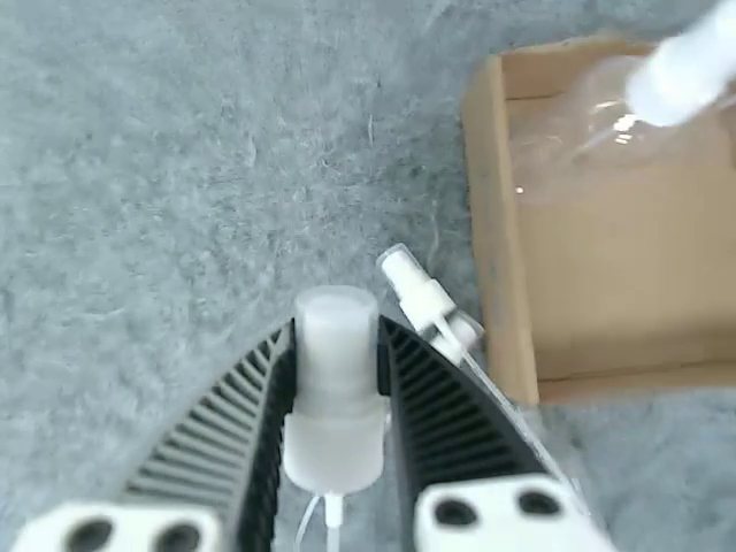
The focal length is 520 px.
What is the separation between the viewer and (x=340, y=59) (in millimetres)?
278

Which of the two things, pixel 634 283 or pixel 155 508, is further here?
pixel 634 283

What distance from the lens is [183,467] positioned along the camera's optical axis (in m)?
0.088

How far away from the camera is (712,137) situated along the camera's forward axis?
0.952 feet

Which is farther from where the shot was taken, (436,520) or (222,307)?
(222,307)

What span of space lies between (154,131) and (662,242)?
0.281 m

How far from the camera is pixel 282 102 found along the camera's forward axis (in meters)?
0.275

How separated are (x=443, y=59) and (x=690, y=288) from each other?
0.184 metres

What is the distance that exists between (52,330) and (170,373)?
2.57 inches

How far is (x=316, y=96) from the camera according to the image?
275mm

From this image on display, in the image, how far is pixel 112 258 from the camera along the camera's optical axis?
0.268 metres

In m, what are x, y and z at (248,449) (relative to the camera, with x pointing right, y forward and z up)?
(-0.021, 0.091, -0.030)

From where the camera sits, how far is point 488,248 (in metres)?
0.254

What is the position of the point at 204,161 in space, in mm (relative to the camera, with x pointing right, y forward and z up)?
(-85, 271, 62)

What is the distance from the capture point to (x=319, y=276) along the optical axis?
26.7 cm

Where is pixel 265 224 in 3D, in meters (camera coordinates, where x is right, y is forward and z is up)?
(-0.053, 0.269, 0.029)

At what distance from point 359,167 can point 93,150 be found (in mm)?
138

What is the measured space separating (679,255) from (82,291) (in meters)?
0.321

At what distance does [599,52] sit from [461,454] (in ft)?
0.732

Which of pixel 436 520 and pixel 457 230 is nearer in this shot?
pixel 436 520

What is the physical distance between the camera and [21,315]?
0.268 meters
